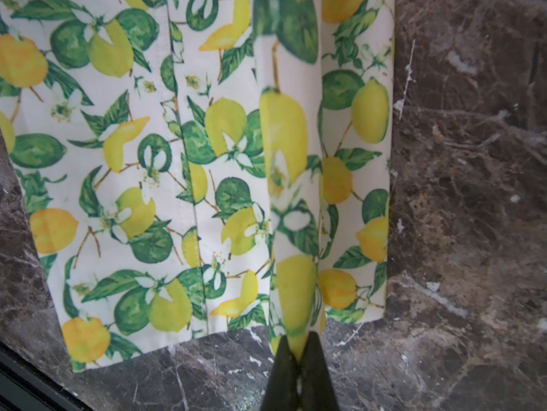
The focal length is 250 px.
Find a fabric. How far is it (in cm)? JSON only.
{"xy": [194, 113], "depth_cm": 13.9}
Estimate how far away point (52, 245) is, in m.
0.151
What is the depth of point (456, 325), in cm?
14.0
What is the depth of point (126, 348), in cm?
15.8
